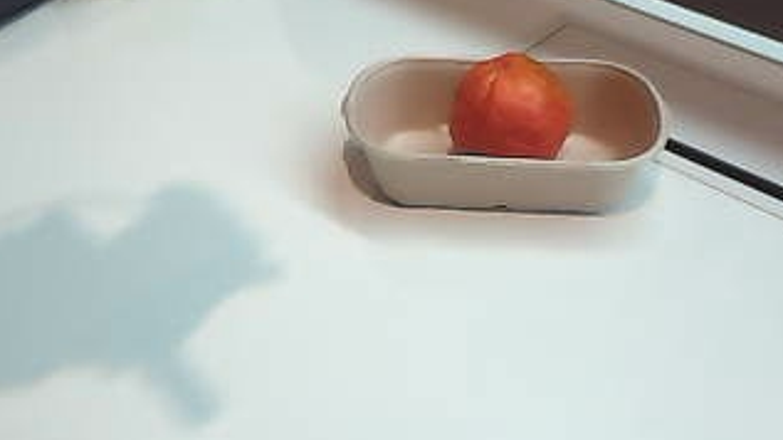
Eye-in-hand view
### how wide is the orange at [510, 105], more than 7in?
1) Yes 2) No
2

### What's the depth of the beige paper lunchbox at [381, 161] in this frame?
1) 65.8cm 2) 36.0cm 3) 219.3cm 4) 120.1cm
1

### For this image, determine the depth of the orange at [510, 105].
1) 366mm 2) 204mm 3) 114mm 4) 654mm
4

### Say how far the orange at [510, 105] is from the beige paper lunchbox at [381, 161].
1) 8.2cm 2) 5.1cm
1

